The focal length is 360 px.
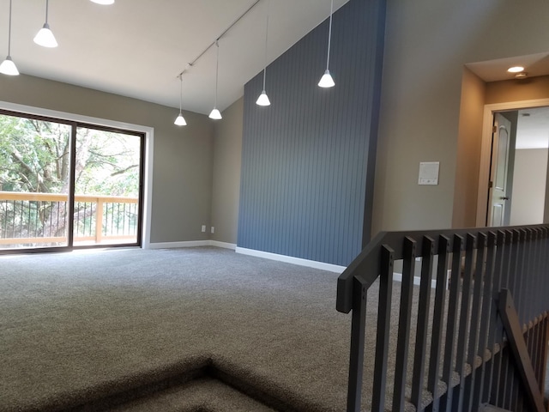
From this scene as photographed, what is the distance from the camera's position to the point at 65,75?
478cm

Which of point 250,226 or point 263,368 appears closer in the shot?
point 263,368

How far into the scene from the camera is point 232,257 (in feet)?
17.7

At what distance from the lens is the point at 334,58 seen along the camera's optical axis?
4695mm

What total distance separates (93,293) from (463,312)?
287 centimetres

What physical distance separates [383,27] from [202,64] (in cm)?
247

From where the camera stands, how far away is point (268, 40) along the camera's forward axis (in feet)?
16.3

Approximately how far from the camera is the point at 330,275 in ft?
14.6

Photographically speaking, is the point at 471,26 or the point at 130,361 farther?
the point at 471,26

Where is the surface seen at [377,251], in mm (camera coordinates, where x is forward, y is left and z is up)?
(1168, -334, -148)

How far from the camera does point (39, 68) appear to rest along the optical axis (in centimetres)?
455

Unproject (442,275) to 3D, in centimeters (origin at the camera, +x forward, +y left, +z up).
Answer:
(154, -71, -29)

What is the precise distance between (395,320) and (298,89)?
11.3 ft

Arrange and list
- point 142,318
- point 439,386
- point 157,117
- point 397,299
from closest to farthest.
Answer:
1. point 439,386
2. point 142,318
3. point 397,299
4. point 157,117

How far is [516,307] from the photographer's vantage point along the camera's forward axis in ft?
8.32

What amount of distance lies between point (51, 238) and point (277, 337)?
4.40 m

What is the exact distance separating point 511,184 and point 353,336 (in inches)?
217

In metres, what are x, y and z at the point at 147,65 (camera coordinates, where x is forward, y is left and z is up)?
(4.90, 1.71, 1.90)

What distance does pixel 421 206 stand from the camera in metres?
4.19

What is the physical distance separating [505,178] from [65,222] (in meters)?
6.35

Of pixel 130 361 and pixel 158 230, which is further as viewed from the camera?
pixel 158 230

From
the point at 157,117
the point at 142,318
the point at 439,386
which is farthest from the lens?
the point at 157,117

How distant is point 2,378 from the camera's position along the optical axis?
1.65 meters
